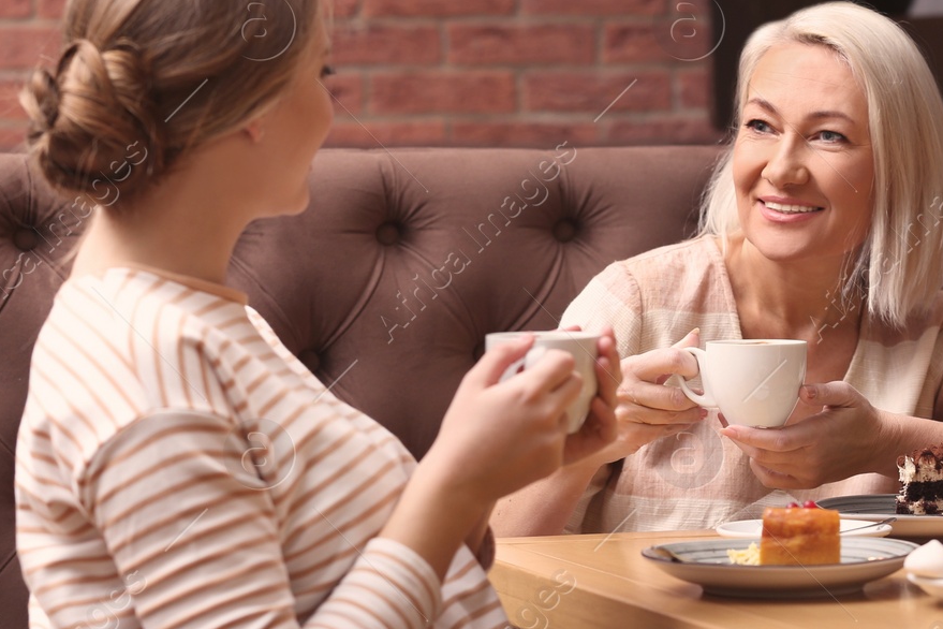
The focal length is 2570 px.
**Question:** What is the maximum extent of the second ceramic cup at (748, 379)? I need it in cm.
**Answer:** Probably 12 centimetres.

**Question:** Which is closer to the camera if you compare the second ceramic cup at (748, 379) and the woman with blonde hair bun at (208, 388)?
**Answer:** Should be the woman with blonde hair bun.

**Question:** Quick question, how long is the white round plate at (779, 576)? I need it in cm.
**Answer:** It's about 21 centimetres long.

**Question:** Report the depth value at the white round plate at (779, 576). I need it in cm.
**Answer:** 203 centimetres, roughly.

